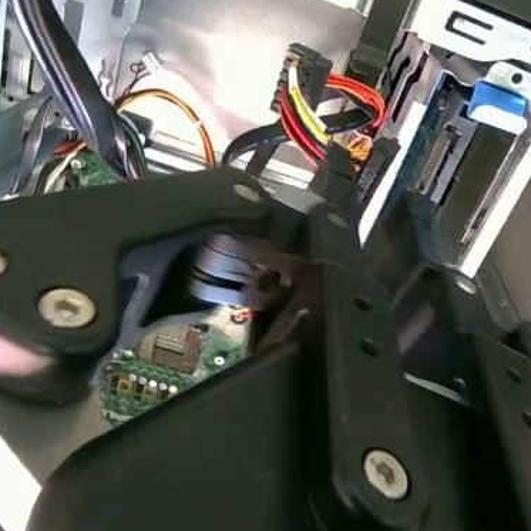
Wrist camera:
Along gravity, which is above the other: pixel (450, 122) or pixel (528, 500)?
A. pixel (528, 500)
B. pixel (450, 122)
A.

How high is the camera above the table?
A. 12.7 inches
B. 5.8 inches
A.

